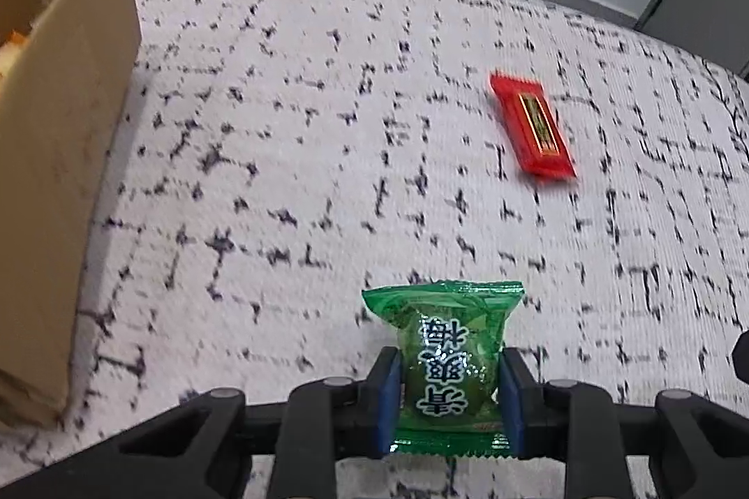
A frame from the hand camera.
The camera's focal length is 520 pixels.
the red snack bar at (532, 125) breadth (m):
0.028
the cardboard box at (31, 183) or the cloth-covered table at (290, 134) nearer camera:
cardboard box
the green snack packet at (450, 357) distance to camera (m):
0.140
